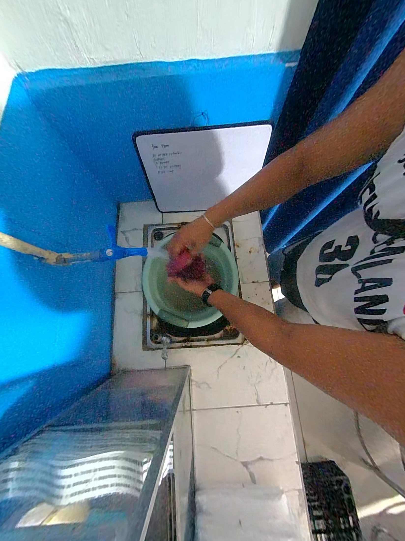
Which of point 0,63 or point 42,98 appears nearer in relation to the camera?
point 0,63

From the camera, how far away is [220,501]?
0.440 metres

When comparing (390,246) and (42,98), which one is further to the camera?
(42,98)

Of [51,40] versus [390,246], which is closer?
[390,246]

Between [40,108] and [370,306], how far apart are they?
75.9 centimetres

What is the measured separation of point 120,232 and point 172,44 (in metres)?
0.576

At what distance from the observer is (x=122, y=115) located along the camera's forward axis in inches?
17.39

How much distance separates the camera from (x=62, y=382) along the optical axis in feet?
1.262

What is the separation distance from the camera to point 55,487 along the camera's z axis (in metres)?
0.215

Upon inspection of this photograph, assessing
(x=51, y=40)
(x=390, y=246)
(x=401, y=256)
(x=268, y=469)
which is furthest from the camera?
(x=268, y=469)

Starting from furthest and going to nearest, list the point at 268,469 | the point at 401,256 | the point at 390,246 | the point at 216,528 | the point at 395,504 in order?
the point at 395,504 > the point at 268,469 > the point at 216,528 > the point at 390,246 > the point at 401,256

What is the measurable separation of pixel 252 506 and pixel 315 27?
103.2cm

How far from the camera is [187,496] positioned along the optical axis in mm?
438

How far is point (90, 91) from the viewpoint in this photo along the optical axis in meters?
0.395

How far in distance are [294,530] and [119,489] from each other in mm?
481

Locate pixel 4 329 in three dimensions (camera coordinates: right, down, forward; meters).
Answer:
(-0.380, 0.112, 0.336)

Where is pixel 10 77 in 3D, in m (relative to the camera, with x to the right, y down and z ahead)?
(-0.398, -0.399, 0.364)

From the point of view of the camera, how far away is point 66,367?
40.9 cm

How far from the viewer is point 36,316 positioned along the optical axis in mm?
395

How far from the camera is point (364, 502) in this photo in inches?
43.16

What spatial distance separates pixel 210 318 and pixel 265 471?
0.459 meters

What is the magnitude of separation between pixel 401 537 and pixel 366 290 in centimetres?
187.0

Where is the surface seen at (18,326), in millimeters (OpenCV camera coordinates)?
(-377, 115, 358)
